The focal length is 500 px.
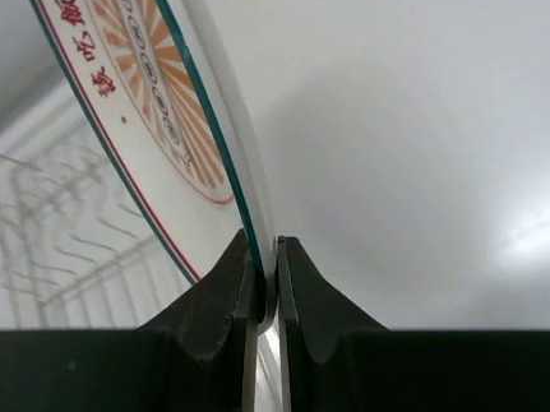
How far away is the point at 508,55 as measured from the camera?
0.365 m

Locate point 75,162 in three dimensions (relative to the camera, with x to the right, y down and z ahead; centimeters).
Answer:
(-23.0, -5.0, 57.5)

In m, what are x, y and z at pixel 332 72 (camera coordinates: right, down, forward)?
(0.050, -0.117, 0.431)

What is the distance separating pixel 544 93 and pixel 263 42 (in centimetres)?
24.6

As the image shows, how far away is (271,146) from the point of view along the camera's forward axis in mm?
454

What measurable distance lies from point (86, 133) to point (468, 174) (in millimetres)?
417

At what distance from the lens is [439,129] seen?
1.263 ft

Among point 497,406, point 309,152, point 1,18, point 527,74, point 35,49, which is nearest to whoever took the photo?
point 497,406

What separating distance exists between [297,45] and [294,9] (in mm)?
36

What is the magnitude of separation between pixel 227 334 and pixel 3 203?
0.652 m

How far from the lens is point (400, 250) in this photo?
39.2 cm

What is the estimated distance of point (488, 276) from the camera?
361mm

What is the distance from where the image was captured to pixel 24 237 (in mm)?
597

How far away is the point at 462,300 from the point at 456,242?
4.2 cm

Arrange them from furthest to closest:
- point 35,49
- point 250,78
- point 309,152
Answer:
point 35,49, point 250,78, point 309,152

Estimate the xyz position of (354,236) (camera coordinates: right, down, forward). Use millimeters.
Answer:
(64, 24, 411)

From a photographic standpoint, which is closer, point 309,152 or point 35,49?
point 309,152

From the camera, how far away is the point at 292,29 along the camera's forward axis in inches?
17.87

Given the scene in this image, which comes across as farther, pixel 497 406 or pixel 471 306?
pixel 471 306

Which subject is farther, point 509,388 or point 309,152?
point 309,152

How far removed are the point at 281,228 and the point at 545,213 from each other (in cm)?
20.6

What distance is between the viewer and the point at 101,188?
55.1cm

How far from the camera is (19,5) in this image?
0.583 metres
